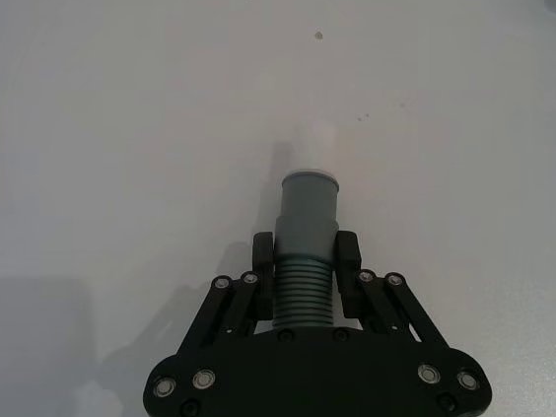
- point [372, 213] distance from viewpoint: 184 mm
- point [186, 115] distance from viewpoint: 219 mm
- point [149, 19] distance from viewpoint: 256 mm
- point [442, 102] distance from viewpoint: 211 mm
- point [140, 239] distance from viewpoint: 187 mm
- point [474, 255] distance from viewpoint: 172 mm
